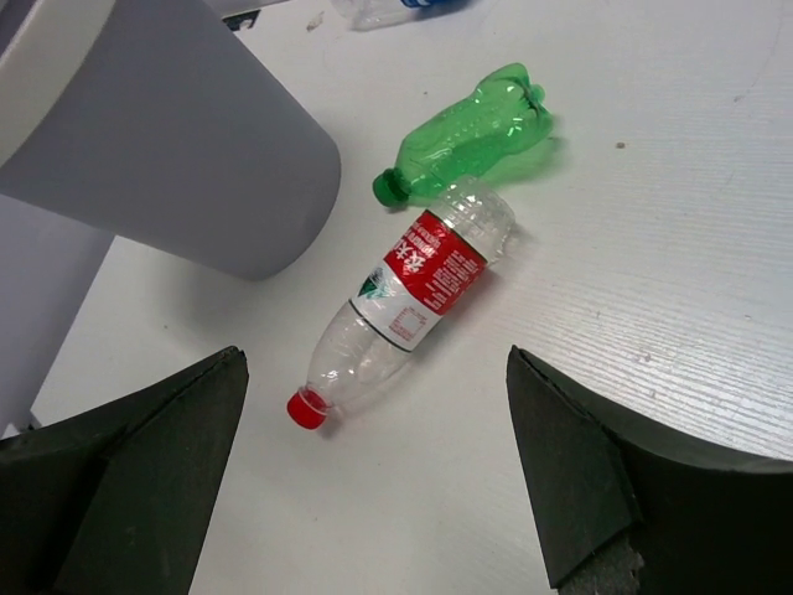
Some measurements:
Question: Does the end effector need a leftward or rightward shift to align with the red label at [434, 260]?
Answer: Hmm, right.

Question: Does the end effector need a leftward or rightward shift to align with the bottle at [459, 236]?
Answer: Hmm, right.

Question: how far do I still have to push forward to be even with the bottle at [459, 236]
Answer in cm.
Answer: The bottle at [459, 236] is 16.8 centimeters ahead.

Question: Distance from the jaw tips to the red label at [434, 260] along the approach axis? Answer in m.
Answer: About 0.156 meters.

